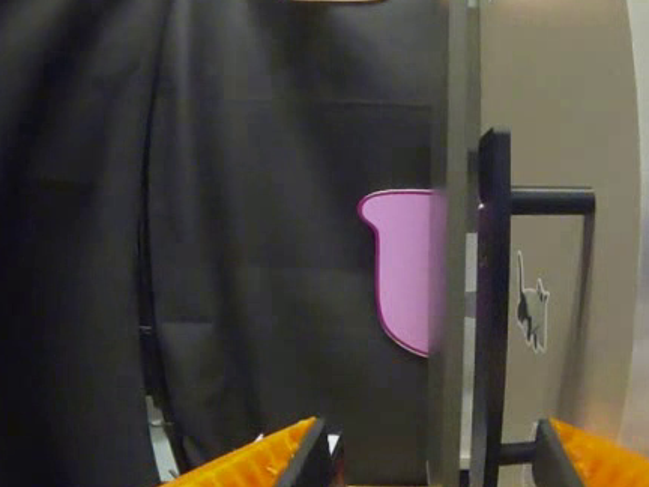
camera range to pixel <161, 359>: 0.67 m
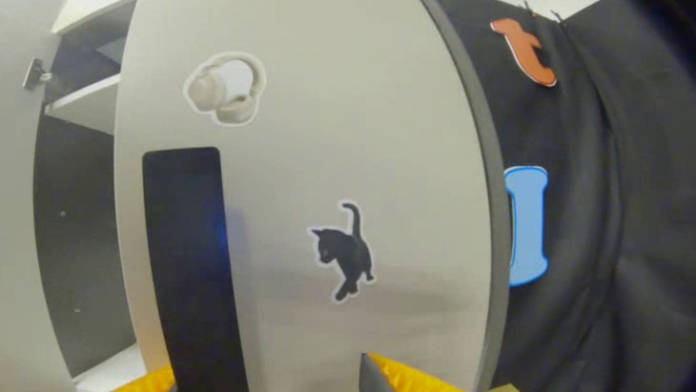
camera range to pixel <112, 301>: 0.34 m
